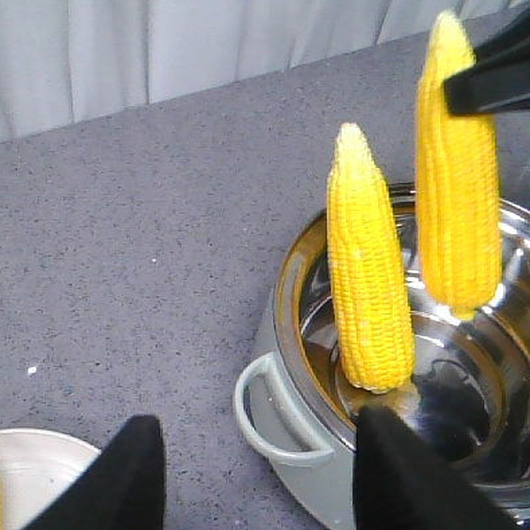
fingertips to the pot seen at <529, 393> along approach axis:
0.304 m
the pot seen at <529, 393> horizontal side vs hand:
right
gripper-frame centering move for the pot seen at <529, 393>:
right: 0.193 m, down: 0.163 m
